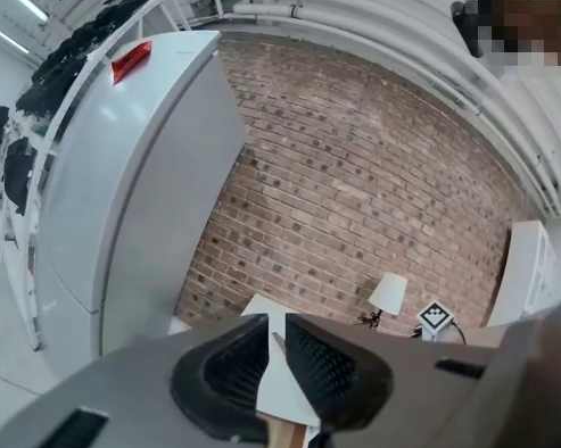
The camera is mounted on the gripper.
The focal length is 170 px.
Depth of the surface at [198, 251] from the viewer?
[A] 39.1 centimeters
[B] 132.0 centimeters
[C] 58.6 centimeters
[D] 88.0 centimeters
D
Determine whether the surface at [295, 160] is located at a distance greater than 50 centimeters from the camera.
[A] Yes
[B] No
A
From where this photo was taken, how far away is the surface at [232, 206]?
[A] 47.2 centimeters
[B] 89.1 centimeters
B
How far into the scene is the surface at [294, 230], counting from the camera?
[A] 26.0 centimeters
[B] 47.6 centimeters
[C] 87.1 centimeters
C
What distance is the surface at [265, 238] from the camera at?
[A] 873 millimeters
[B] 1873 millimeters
A
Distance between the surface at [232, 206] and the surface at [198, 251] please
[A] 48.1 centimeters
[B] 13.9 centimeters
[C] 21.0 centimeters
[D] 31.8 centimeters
D
